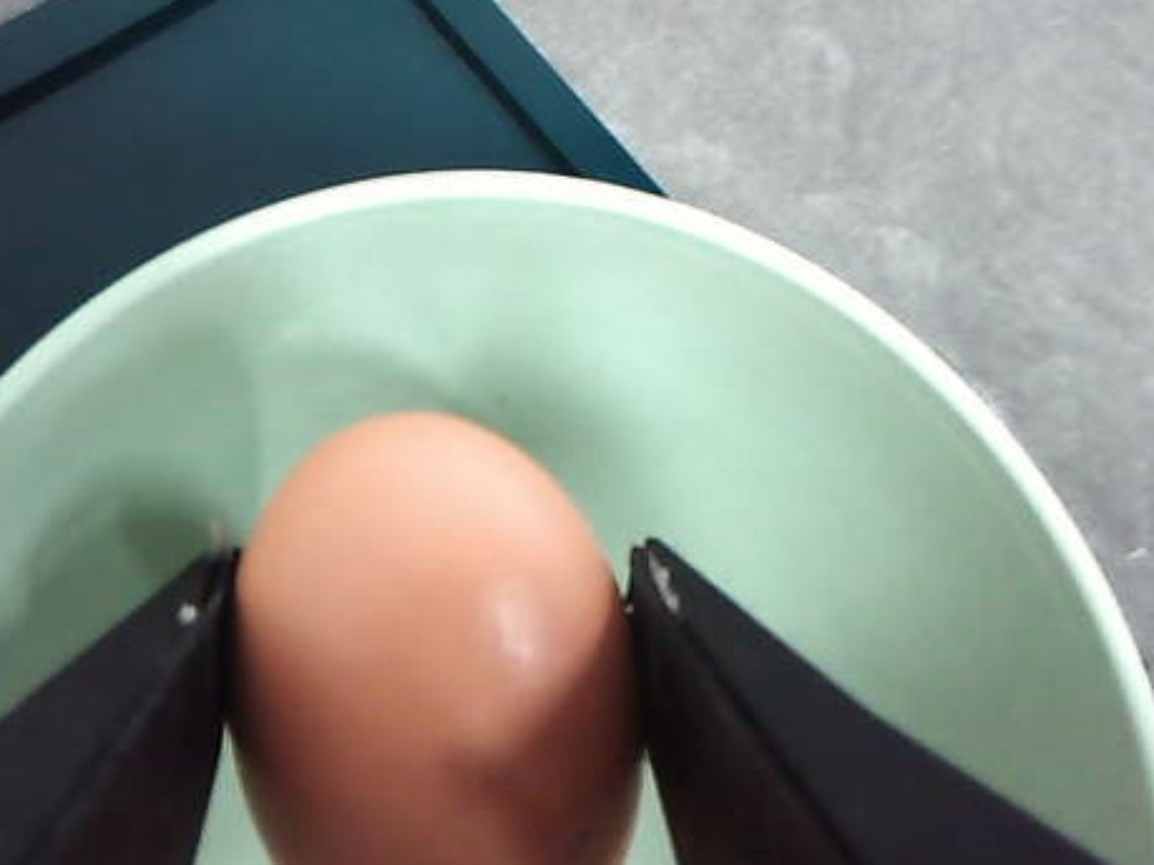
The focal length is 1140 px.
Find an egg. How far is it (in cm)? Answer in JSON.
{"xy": [438, 722], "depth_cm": 9.6}
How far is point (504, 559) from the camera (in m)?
0.104
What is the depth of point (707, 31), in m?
0.224
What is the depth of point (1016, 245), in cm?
21.5
